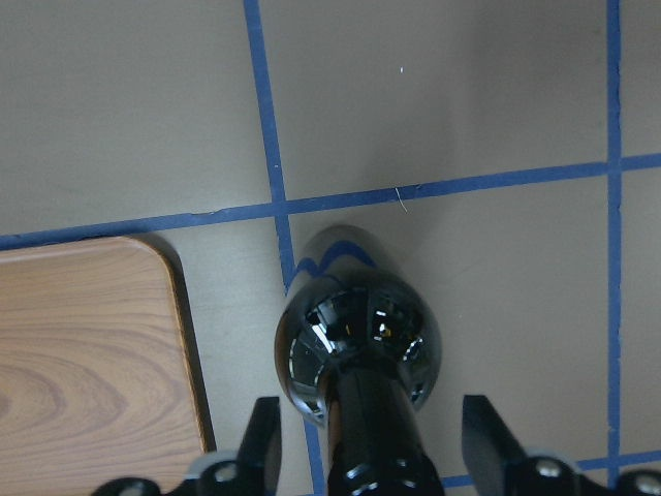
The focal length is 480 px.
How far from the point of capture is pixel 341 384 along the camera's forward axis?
0.534ft

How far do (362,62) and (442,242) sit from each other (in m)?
0.140

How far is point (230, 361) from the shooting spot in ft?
1.208

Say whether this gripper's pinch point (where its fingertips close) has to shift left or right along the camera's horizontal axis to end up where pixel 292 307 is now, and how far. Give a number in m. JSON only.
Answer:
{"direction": "left", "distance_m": 0.030}

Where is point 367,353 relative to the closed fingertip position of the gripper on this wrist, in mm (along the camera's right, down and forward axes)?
(0, -18, 20)

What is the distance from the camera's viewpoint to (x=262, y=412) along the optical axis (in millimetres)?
143

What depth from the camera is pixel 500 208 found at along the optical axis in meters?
0.349

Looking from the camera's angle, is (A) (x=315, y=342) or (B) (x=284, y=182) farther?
(B) (x=284, y=182)

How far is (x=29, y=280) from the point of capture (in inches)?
13.78

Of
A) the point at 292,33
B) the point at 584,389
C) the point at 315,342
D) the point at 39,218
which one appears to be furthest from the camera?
the point at 584,389

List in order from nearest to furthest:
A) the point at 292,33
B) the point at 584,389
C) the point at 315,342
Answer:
1. the point at 315,342
2. the point at 292,33
3. the point at 584,389

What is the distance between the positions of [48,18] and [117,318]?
0.698ft

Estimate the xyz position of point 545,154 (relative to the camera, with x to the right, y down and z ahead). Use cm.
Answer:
(15.1, -6.6, 34.2)

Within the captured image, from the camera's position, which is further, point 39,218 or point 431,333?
point 39,218

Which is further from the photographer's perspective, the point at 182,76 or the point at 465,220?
the point at 465,220

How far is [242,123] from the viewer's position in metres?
0.334

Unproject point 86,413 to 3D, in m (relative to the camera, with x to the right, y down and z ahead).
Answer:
(-0.194, 0.130, 0.372)

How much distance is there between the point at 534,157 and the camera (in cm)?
34.2

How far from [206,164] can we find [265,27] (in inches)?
4.01

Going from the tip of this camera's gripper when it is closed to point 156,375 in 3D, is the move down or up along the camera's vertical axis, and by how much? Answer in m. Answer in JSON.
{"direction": "down", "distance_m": 0.040}

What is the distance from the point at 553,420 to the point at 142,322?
33.2 centimetres

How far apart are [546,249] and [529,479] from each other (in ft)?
0.915

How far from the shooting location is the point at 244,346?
1.202 ft

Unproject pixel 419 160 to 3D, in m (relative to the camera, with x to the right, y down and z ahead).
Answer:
(0.060, -0.062, 0.341)

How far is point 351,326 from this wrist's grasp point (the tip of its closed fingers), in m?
0.040

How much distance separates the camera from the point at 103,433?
14.80 inches

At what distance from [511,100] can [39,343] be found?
0.390 m
